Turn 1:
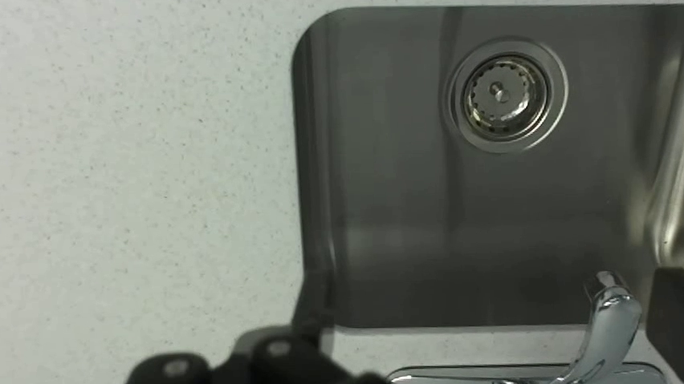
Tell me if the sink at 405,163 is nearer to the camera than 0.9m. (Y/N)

Y

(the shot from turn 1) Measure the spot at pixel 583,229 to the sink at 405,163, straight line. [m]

0.208m

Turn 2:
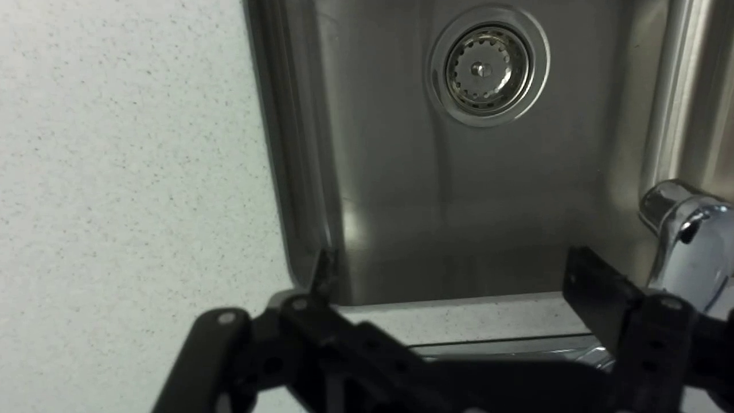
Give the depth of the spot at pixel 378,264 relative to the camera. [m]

0.465m

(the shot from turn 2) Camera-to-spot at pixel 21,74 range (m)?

0.263m

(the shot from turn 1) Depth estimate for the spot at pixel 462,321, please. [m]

0.551m

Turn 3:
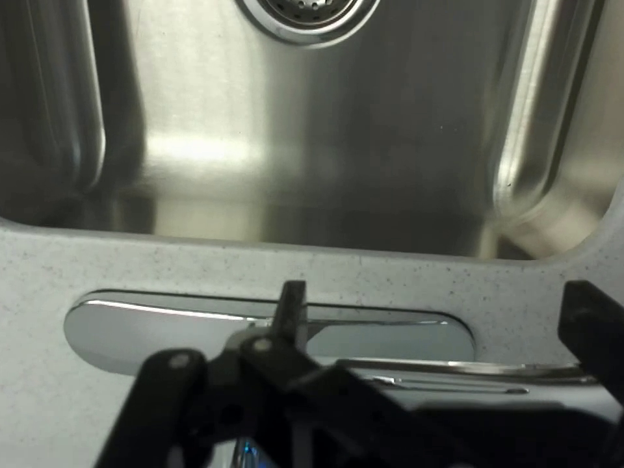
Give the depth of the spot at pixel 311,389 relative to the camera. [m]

0.092m

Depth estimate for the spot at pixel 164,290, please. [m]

0.294m

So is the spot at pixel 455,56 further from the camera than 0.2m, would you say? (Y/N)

Y

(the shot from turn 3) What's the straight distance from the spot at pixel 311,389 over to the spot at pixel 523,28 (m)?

0.351m

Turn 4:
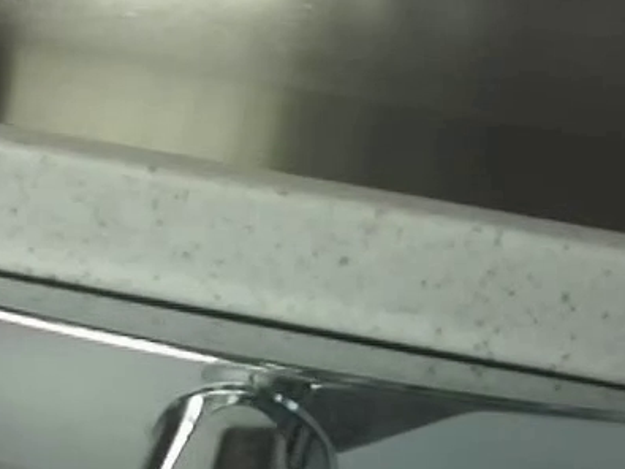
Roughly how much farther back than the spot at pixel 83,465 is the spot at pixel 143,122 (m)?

0.092m

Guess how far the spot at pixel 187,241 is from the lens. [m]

0.273m

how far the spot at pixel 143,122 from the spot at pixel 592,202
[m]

0.148m

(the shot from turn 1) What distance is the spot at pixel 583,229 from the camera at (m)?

0.620m

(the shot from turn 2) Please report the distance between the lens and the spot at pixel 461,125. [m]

0.439m

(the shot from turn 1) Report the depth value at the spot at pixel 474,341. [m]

0.498m

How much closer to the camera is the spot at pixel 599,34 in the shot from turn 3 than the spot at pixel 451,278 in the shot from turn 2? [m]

0.145m

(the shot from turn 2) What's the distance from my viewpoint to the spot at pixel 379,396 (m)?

0.081m

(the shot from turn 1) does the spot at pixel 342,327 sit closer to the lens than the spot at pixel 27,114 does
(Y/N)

N

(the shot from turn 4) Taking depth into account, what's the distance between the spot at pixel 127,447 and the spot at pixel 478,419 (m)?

0.087m

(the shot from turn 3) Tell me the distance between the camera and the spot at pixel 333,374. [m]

0.097m

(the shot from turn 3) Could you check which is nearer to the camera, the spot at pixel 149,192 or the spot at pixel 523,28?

the spot at pixel 523,28

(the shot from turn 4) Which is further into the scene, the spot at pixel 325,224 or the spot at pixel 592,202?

the spot at pixel 592,202

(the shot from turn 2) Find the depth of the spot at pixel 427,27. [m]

0.405m

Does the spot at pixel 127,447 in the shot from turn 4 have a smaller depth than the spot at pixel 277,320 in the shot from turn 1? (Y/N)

Y

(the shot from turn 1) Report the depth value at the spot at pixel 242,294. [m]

0.484m

